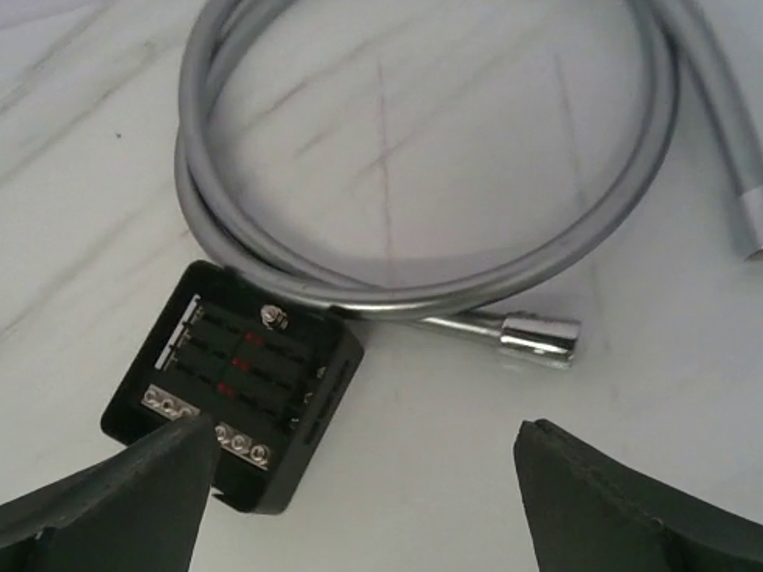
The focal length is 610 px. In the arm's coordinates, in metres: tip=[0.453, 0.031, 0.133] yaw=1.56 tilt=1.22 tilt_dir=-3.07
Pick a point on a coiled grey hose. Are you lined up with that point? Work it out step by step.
Coiled grey hose: pixel (243, 6)
Spot straight below the gripper: (427, 489)
Offset right in the picture: about -0.094 m
Offset up in the picture: about 0.269 m
Picture right, in the arm's axes = (cos(yaw), sin(yaw)) = (cos(1.56), sin(1.56)) = (0.011, 1.000)
Picture up, in the arm's axes = (-sin(yaw), cos(yaw)) = (-1.000, 0.011)
Move = offset right * picture right + offset up * picture up = -0.094 * (0.011, 1.000) + 0.269 * (-1.000, 0.011) = (-0.270, -0.091) m
New position = tip + move = (0.453, 0.031) + (-0.270, -0.091) = (0.183, -0.060) m
Distance to move = sqrt((-0.270)^2 + (-0.091)^2) = 0.285 m
Lined up (within 0.02 m)? 0.285 >= 0.02, so no
